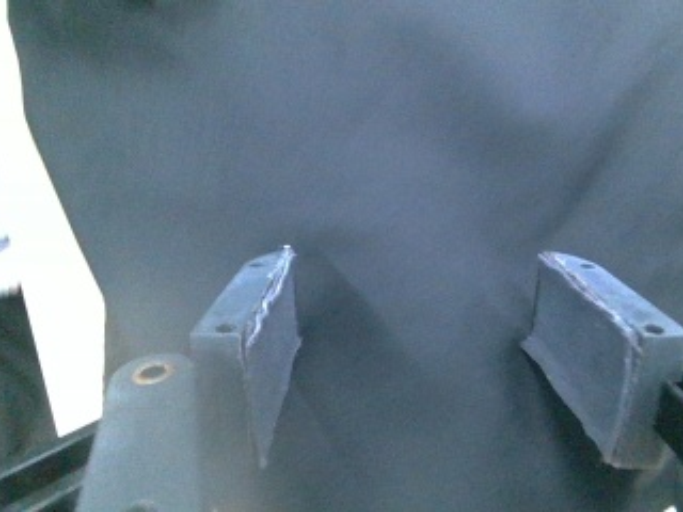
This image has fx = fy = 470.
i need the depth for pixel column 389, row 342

Depth: 12.6 cm.

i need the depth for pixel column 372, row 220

Depth: 14.3 cm.

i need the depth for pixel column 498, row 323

Depth: 12.5 cm.

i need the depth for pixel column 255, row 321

Depth: 7.4 cm.

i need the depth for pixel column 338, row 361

Depth: 12.4 cm.

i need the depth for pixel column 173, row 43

Depth: 18.4 cm.

